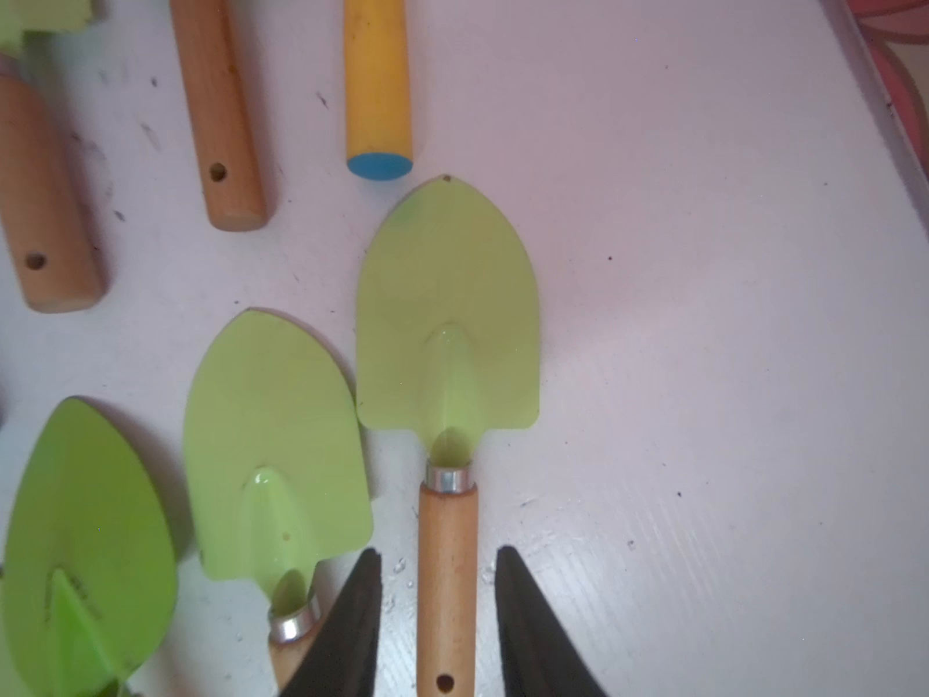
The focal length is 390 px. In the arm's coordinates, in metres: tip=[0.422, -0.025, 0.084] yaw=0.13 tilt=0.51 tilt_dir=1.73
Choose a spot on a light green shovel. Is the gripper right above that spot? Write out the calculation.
Light green shovel: pixel (446, 338)
Spot straight below the gripper: (440, 506)
Error right in the image ≈ 0.002 m
Error up in the image ≈ 0.056 m
Image right, in the arm's axes = (cos(yaw), sin(yaw)) = (cos(0.13), sin(0.13)) = (0.992, 0.130)
Image up, in the arm's axes = (-sin(yaw), cos(yaw)) = (-0.130, 0.992)
Move = error right × image right + error up × image up = 0.002 × (0.992, 0.130) + 0.056 × (-0.130, 0.992) = (-0.005, 0.056) m
Target = tip + move = (0.422, -0.025) + (-0.005, 0.056) = (0.417, 0.031) m
Distance to move = √((-0.005)² + 0.056²) = 0.056 m
Lined up (within 0.02 m)? 0.056 ≥ 0.02, so no
